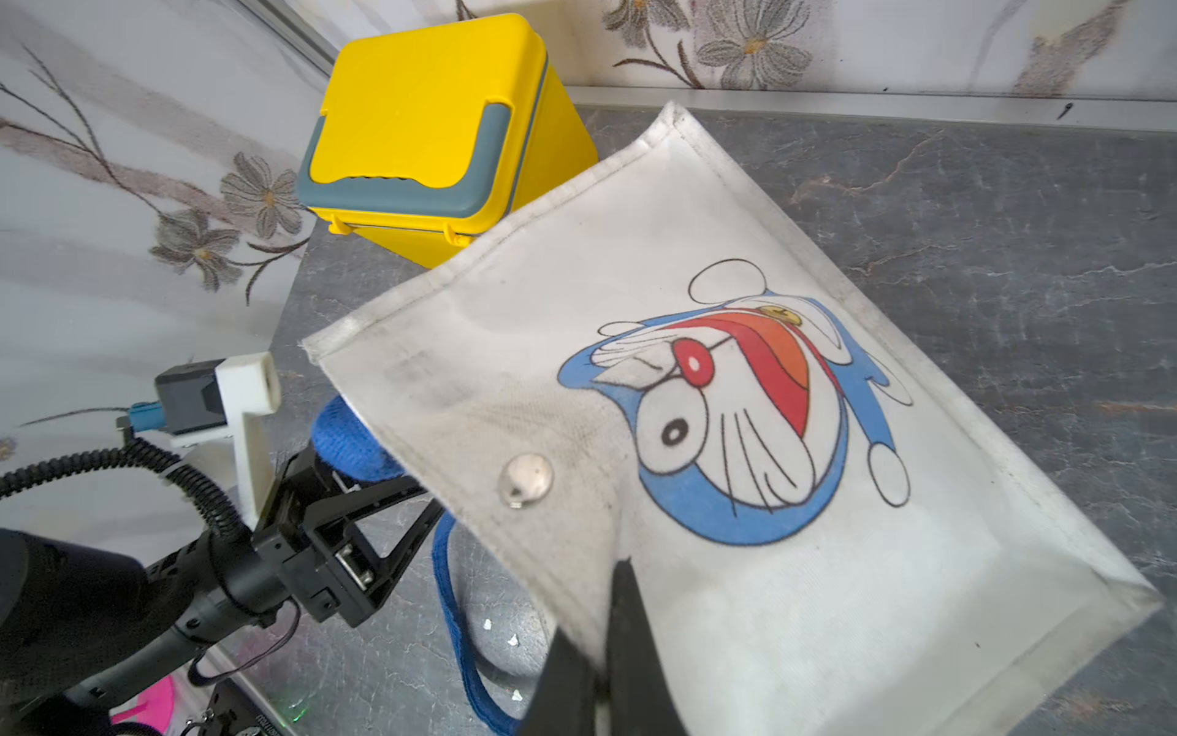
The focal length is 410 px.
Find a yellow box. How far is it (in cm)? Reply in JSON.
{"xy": [451, 131], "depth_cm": 30.0}
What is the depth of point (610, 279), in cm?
20.8
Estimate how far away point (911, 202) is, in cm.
32.3
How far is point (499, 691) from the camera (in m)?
0.37
